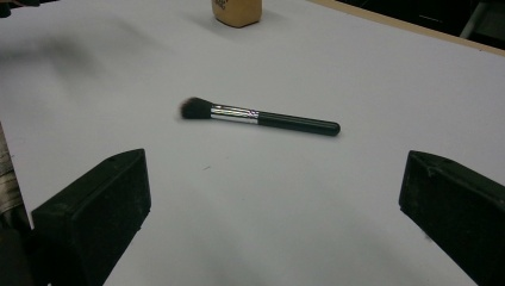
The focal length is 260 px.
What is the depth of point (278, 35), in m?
0.384
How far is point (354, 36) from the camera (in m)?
0.379
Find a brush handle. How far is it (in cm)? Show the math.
Pixel: (301, 124)
Edges: (257, 118), (339, 130)
Size in pixels = √((339 − 257)² + (130 − 118)²) = 83 px
Actual size ≈ 7.3 cm
Depth = focal length × actual size / size in pixels = 260 × 7.3 / 83 = 22.9 cm
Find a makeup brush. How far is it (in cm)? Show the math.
Pixel: (199, 109)
Edges: (181, 107), (339, 125)
Size in pixels = √((339 − 181)² + (125 − 107)²) = 159 px
Actual size ≈ 14.6 cm
Depth = focal length × actual size / size in pixels = 260 × 14.6 / 159 = 23.9 cm
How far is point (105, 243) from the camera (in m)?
0.065
